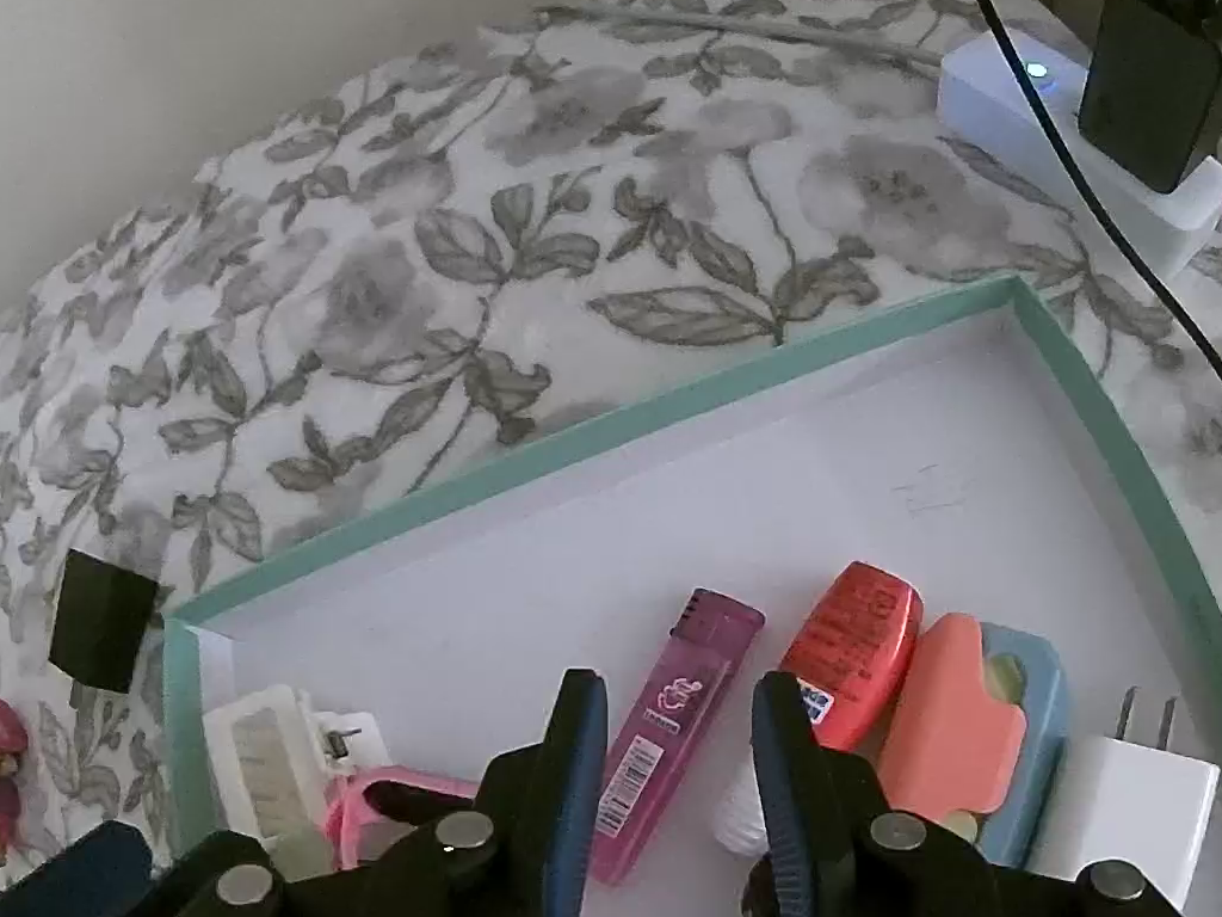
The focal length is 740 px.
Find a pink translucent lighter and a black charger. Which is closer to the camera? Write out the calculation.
Pink translucent lighter: at (701, 657), depth: about 17.6 cm
Black charger: at (1171, 42), depth: about 13.6 cm
Depths: 13.6 < 17.6
Answer: black charger
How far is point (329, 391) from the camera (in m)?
0.253
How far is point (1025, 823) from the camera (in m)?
0.137
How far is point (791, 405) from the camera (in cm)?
20.3
